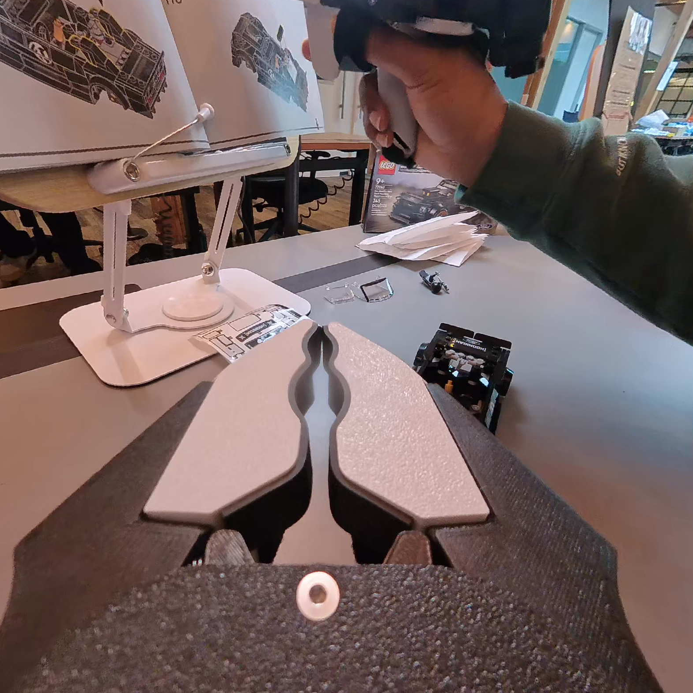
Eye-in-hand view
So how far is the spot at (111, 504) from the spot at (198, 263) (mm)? 504 mm
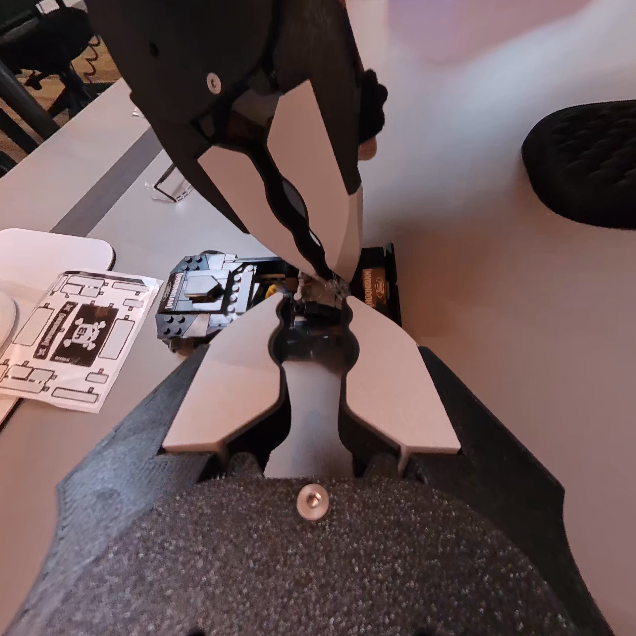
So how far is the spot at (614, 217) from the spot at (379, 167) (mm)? 181 mm
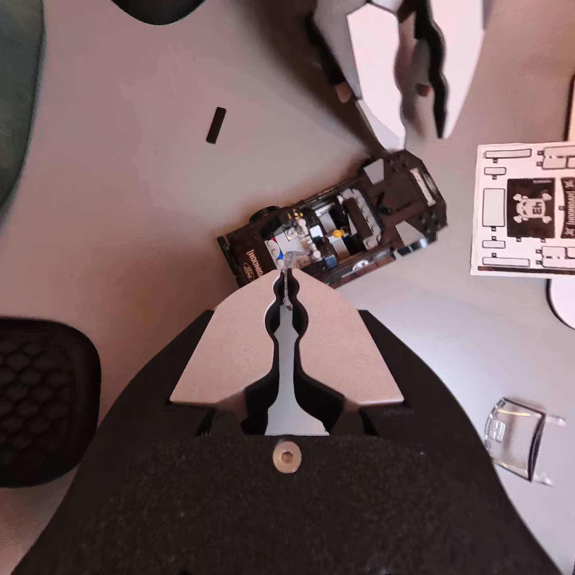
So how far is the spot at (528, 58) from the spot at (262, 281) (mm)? 298 mm
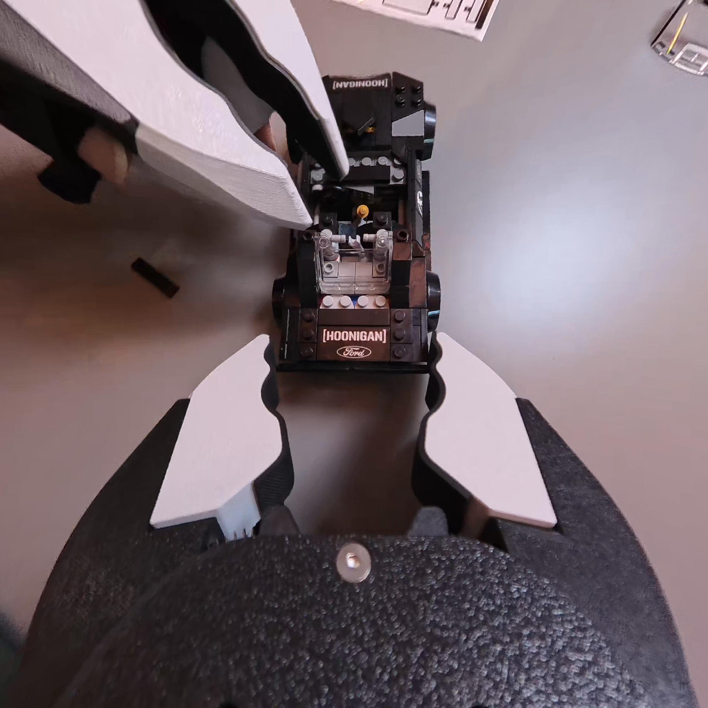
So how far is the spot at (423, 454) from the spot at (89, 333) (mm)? 198 mm
